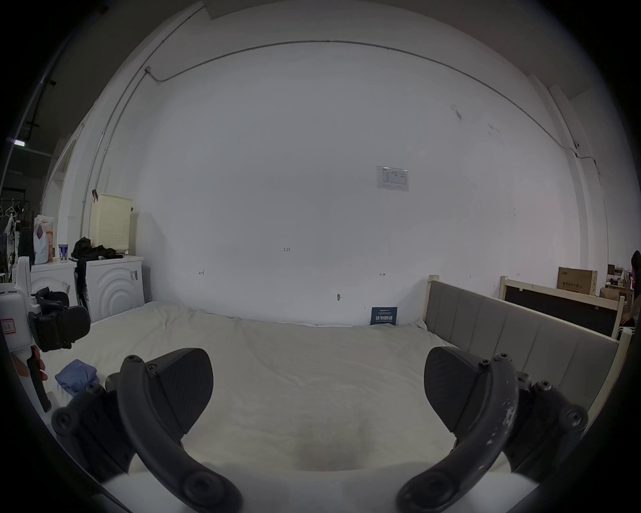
how about the surface at column 343, row 298, is it farther than 50 cm from the camera
Write 1 for yes and 0 for no.
=> 1
Could you tell me how far apart the surface at column 383, row 134 and the surface at column 451, row 207 really are? A rough figure will do.
=> Roughly 72 cm.
If I drew a straight line from the surface at column 343, row 298 to the surface at column 378, row 225, how long would it be? A rough figure will do.
=> It comes to 51 cm.
